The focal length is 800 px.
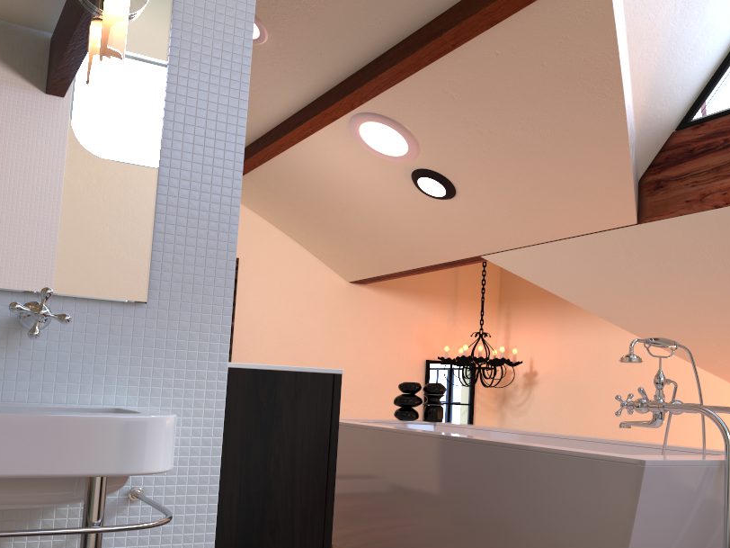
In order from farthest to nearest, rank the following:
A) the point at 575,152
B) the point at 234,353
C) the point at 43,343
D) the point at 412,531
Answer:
1. the point at 234,353
2. the point at 575,152
3. the point at 412,531
4. the point at 43,343

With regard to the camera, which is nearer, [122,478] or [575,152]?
[122,478]

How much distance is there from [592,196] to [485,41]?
87 cm

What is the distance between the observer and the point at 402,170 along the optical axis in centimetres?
396

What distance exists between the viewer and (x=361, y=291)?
18.6 feet

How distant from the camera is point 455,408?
594 cm

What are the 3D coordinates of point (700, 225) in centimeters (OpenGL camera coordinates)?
(132, 19, -314)

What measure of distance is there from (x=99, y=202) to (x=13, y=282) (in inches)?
8.0

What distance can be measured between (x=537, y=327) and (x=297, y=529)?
4.25m

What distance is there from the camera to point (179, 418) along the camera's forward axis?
4.81ft

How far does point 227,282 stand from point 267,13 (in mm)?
2081

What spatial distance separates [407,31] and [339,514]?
2.05 meters

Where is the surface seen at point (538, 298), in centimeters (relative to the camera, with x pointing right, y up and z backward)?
(128, -18, -586)

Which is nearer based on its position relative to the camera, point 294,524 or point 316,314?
point 294,524

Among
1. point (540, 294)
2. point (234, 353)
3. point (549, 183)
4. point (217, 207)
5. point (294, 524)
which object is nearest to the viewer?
point (217, 207)

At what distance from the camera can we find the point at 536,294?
5.89 m

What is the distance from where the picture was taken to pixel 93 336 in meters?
1.41

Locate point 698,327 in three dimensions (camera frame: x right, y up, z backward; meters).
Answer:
(1.43, -0.23, -3.42)

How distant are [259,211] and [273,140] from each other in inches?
47.1

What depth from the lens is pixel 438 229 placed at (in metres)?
4.31

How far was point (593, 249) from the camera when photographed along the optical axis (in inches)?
144

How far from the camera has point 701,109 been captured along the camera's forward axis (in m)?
3.21
